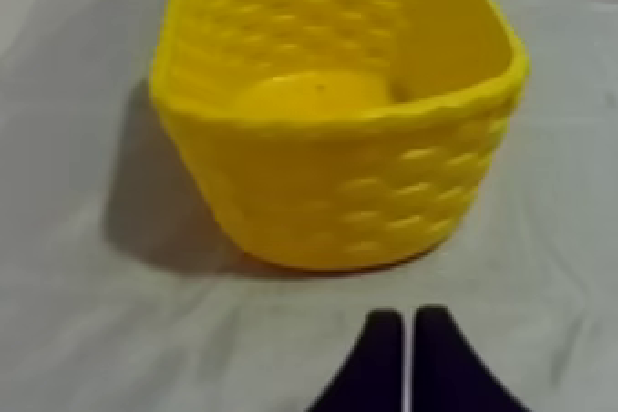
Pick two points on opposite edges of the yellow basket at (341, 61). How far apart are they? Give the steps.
Real span: about 17.5 cm
Edges: (154, 101), (516, 101)
Span in the image = 516 - 154 = 362 px
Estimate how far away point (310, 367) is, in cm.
33.8
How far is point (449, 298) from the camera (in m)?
0.38
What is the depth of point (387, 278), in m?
0.39
